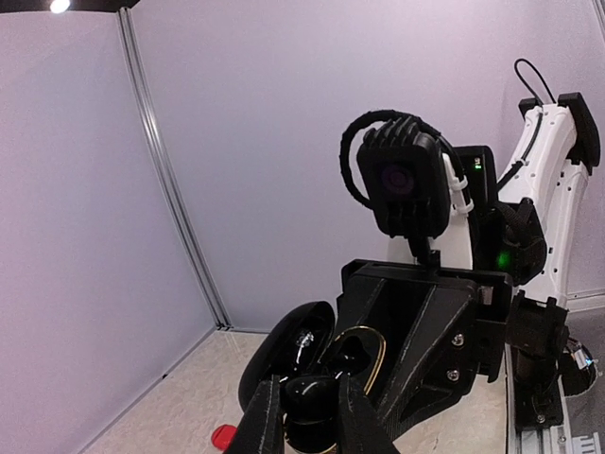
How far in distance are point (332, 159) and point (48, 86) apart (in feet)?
2.134

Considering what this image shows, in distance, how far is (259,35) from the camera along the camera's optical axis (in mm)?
608

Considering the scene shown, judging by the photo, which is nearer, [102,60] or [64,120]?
[64,120]

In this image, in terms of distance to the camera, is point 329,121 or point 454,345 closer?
point 454,345

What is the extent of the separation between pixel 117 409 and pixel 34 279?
1.111ft

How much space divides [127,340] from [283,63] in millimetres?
691

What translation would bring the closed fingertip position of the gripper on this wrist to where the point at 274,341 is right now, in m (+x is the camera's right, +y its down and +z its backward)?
(-0.011, -0.010, -0.019)

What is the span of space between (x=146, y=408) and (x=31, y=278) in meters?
0.358

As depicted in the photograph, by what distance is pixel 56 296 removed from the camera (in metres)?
0.534

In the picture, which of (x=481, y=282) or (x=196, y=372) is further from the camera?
(x=196, y=372)

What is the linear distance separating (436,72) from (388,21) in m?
0.126

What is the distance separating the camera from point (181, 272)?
33.44 inches

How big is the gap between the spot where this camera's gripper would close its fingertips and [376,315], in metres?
0.066

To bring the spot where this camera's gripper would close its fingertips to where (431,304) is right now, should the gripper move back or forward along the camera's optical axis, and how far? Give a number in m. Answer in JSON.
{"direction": "forward", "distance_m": 0.043}

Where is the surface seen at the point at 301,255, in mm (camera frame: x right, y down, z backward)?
(-5, 63, -749)

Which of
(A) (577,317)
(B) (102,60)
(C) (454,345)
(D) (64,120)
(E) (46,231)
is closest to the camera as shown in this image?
(C) (454,345)

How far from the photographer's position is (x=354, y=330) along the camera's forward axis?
4.82 inches

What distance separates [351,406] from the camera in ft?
0.247

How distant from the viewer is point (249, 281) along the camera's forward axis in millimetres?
845

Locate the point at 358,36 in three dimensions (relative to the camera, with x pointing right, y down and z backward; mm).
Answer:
(100, -347, -534)

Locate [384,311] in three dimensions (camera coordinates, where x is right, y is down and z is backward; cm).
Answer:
(4.0, 4.1, -15.7)

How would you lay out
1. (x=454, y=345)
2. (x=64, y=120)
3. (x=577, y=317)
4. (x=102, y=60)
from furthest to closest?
1. (x=102, y=60)
2. (x=64, y=120)
3. (x=577, y=317)
4. (x=454, y=345)

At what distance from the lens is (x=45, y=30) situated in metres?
0.514

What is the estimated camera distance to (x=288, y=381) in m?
0.089

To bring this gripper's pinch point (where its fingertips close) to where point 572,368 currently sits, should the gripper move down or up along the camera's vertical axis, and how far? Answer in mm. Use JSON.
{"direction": "down", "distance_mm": 166}

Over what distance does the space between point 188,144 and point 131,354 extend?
1.718ft

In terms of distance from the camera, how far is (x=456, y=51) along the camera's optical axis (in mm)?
475
